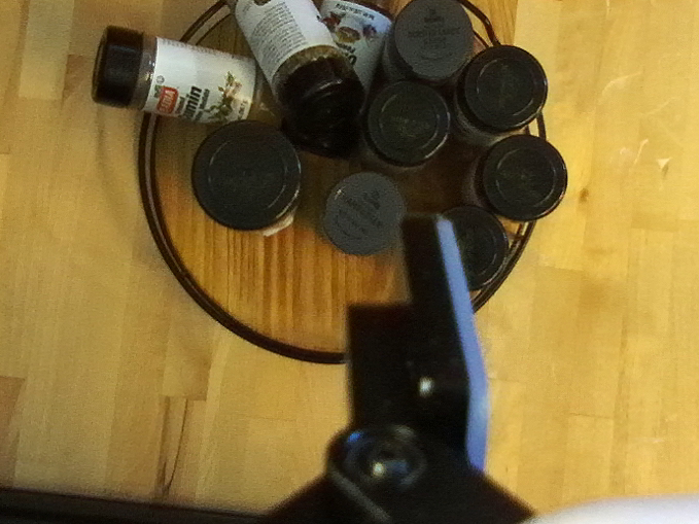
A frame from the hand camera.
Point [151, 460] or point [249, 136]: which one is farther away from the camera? point [151, 460]
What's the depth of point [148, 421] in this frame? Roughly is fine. 677 mm
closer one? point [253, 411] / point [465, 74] point [465, 74]
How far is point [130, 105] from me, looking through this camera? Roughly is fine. 592 mm
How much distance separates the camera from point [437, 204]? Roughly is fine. 585 mm
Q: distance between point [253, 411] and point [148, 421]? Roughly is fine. 66 mm
